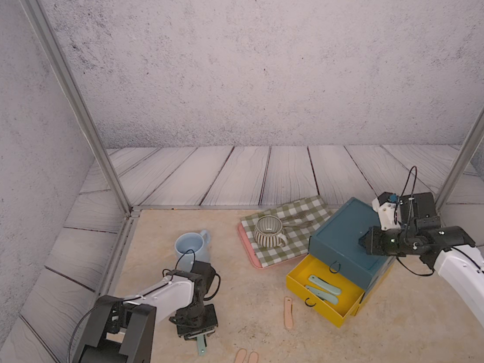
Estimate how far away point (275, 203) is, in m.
1.272
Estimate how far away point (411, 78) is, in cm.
91.8
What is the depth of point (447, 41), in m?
0.848
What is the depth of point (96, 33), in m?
0.825
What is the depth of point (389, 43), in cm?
84.9
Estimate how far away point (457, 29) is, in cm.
82.3
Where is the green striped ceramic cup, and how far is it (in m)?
(268, 233), 1.060 m
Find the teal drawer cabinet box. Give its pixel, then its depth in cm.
(347, 256), 81.2 cm
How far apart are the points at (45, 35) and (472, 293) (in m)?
1.069
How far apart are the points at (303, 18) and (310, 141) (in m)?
0.355
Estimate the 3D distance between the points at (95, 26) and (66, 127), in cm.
27.7
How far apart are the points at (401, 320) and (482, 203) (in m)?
0.457
